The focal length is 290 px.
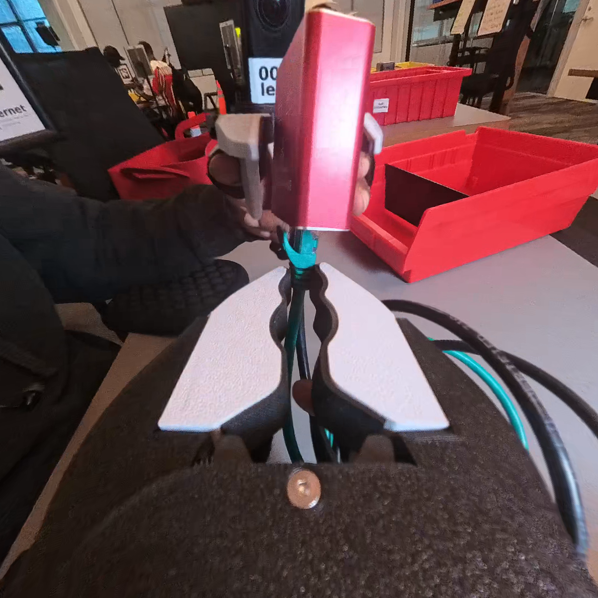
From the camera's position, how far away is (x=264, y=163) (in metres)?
0.142

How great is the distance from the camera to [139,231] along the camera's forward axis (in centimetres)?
33.1

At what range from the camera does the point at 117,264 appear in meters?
0.338

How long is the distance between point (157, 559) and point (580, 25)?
6.542 m

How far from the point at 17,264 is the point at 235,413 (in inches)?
12.93

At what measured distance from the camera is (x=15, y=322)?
25.3 centimetres

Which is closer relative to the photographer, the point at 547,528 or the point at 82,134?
the point at 547,528

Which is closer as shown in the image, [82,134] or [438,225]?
[438,225]

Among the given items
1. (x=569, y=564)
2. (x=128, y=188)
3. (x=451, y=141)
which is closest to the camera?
(x=569, y=564)

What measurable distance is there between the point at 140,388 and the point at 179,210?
0.294 meters

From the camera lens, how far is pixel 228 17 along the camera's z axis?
171.76 inches

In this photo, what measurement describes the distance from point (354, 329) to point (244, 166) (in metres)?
0.100

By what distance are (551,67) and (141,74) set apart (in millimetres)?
6080

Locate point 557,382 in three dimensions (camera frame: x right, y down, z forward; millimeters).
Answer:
(104, 33, 114)

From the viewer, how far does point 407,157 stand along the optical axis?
45.6 centimetres

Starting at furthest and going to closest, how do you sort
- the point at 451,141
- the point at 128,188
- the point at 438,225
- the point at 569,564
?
1. the point at 128,188
2. the point at 451,141
3. the point at 438,225
4. the point at 569,564

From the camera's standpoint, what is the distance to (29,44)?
4.545 metres

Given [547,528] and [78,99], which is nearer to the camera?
[547,528]

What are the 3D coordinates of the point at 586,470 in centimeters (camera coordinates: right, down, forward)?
(19.0, 11.2, 18.9)

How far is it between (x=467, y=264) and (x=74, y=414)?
0.450 m

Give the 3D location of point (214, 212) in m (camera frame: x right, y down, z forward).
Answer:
(-0.093, -0.097, 0.315)

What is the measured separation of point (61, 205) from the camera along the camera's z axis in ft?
1.034

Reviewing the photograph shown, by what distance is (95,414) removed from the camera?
0.874ft
